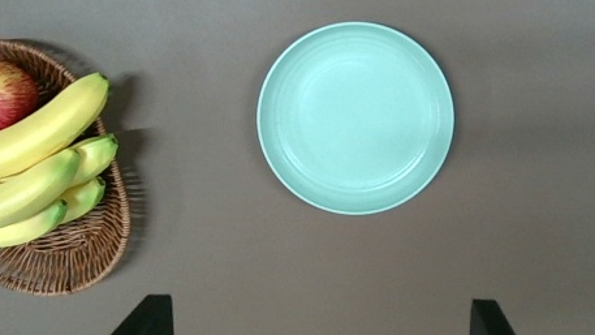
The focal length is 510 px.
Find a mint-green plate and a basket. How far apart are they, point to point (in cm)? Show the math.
Mint-green plate: at (354, 104), depth ≈ 52.6 cm
Basket: at (70, 258), depth ≈ 56.1 cm
Difference in the image plane ≈ 36.0 cm
Depth difference = 56.1 - 52.6 = 3.5 cm
Distance = √(difference in the image plane² + depth difference²) = √(36.0² + 3.5²) = 36.2 cm
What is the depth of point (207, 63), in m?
0.522
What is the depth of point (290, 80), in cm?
51.6
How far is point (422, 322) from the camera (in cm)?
59.1
